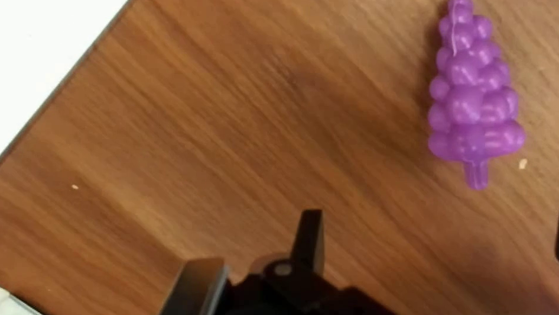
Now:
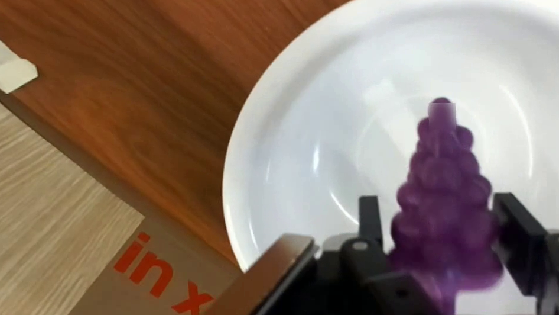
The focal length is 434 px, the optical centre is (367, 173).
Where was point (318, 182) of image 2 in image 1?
out of view
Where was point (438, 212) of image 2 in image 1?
moved
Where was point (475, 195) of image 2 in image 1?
moved
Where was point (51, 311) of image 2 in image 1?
out of view
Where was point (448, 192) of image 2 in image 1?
moved
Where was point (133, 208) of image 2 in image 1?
out of view
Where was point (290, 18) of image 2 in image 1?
out of view
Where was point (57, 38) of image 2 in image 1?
out of view
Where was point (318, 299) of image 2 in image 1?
on the gripper
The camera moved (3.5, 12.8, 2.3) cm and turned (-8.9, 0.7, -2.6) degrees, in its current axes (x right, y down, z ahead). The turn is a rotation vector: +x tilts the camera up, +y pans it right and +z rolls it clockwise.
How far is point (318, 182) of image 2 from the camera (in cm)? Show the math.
In image 1: out of view, so can't triangulate
Depth by eye ≈ 27.0 cm
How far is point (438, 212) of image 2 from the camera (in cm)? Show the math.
In image 1: it moved, so can't triangulate
Depth by eye ≈ 15.0 cm
